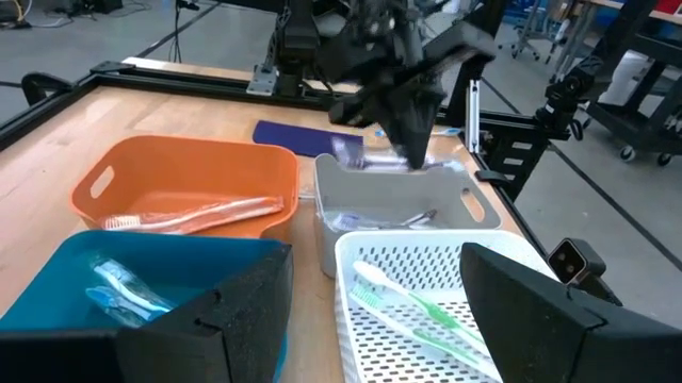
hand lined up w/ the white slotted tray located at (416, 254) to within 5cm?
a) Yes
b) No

b)

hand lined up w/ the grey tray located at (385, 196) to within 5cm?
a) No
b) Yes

a)

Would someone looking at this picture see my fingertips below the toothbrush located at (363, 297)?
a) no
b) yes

a)

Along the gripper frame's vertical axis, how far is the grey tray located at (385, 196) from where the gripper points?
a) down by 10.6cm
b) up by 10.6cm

a)

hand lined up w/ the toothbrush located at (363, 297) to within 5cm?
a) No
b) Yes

a)

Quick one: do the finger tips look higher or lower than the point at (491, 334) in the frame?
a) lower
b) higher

b)

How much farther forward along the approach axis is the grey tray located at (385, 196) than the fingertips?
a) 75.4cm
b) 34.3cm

b)

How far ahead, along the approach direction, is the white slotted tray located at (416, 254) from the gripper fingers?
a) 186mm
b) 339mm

a)

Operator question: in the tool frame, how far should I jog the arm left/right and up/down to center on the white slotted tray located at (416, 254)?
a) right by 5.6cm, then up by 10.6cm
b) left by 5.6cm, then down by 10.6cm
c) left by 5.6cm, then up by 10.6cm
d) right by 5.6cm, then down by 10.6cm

d)

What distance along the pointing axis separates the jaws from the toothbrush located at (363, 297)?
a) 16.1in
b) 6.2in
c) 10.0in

b)

